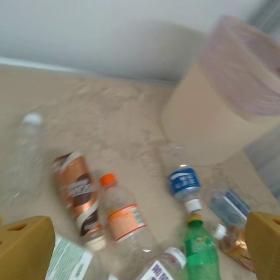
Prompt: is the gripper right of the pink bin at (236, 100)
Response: no

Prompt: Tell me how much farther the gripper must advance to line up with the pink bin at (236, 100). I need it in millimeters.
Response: 371mm

